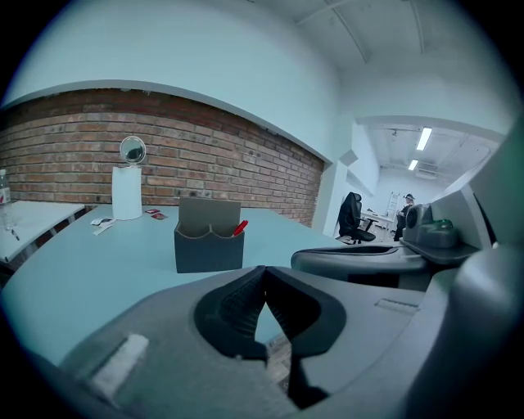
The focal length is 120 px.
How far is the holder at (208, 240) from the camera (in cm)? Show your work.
Actual size ≈ 15.3 cm
Opposite edges: (173, 235), (244, 235)
Apparent size = 244 − 173 = 71 px
Distance from the camera = focal length × actual size / apparent size = 120 × 15.3 / 71 = 25.9 cm
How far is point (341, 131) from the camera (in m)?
1.25
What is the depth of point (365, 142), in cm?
224.3
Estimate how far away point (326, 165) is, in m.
1.45
